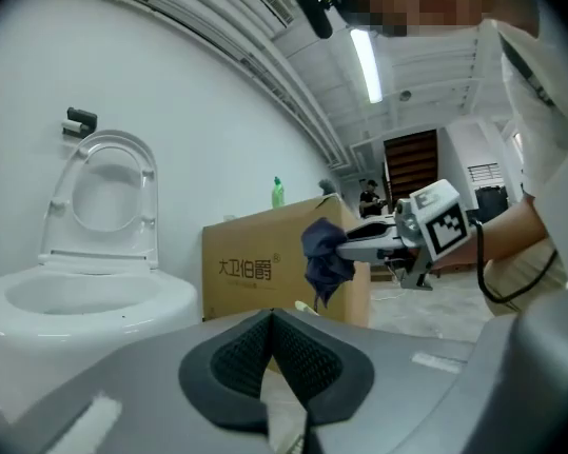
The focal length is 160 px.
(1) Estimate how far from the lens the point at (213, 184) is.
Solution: 1.01 meters.
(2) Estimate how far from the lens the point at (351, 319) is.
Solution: 0.44 meters.
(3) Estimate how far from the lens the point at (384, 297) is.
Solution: 1.34 meters.
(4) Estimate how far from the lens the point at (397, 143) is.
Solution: 2.93 meters.
